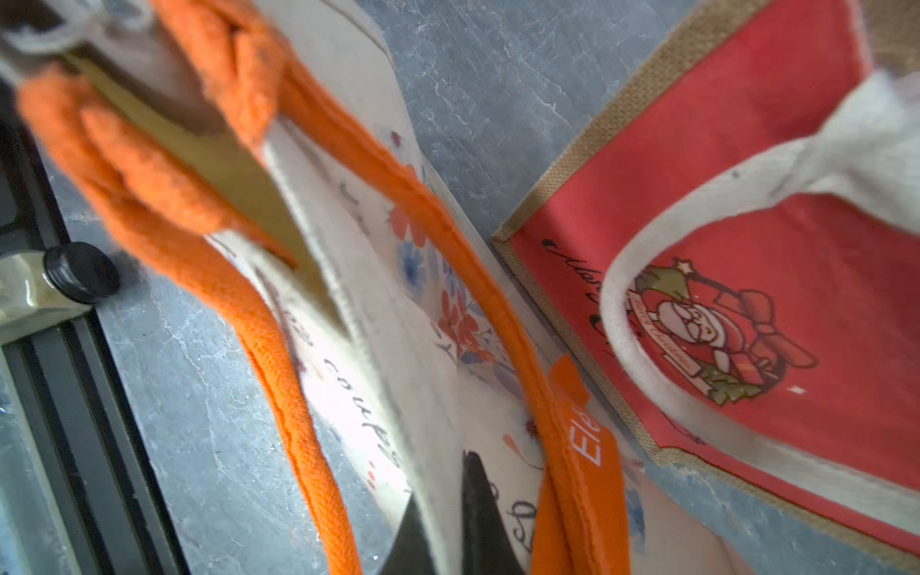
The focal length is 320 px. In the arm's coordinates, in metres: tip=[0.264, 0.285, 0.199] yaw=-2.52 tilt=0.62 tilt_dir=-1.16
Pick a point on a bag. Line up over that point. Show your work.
Bag: at (749, 344)
Going straight down, the gripper lands at: (453, 469)
Offset right in the image ≈ 0.168 m
Offset up in the image ≈ 0.033 m
Image right, in the arm's axes = (cos(yaw), sin(yaw)) = (cos(-2.52), sin(-2.52)) = (-0.813, -0.582)
Image up, in the arm's axes = (-sin(yaw), cos(yaw)) = (0.582, -0.813)
Move = offset right * image right + offset up * image up = 0.168 * (-0.813, -0.582) + 0.033 * (0.582, -0.813) = (-0.117, -0.125) m
Goal = tip + move = (0.264, 0.285) + (-0.117, -0.125) = (0.147, 0.160) m
Length of the move = sqrt((-0.117)^2 + (-0.125)^2) = 0.171 m
Already lined up (within 0.02 m)? 0.171 >= 0.02, so no
